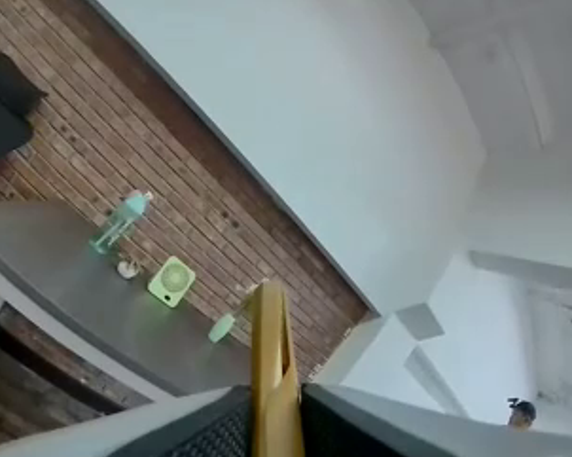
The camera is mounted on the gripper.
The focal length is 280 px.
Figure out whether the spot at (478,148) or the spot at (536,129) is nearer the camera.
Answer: the spot at (536,129)
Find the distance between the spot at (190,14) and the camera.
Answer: 3.5 feet
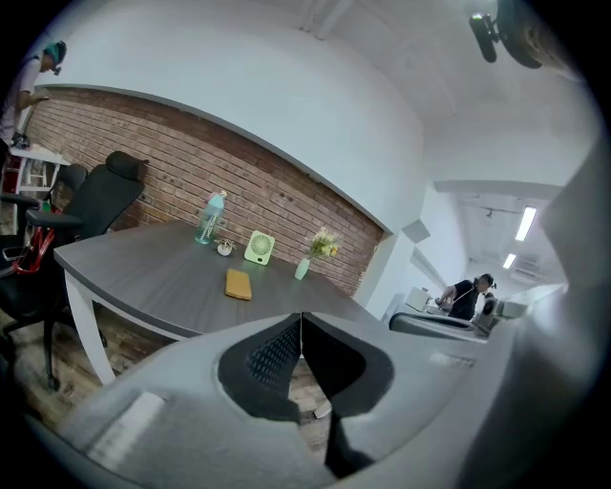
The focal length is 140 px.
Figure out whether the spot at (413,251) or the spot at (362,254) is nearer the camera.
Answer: the spot at (362,254)
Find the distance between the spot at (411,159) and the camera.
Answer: 4.2 feet
